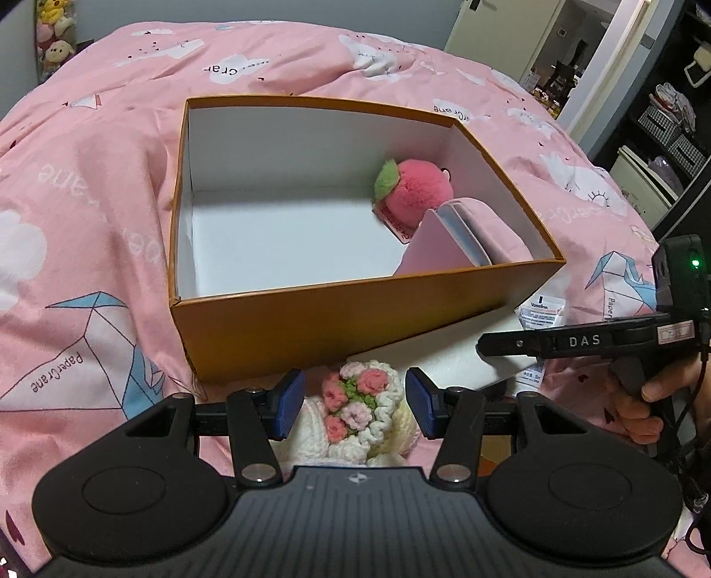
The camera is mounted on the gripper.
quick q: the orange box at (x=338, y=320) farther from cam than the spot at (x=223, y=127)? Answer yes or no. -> no
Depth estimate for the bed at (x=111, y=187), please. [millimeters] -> Estimated at 206 mm.
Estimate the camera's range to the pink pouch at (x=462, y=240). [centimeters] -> Close to 24.4 cm.
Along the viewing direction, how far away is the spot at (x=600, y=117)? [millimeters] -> Roughly 1478 mm.
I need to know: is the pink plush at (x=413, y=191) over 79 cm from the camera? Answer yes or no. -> no
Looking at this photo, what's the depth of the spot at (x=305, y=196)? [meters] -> 0.366 m from the camera.
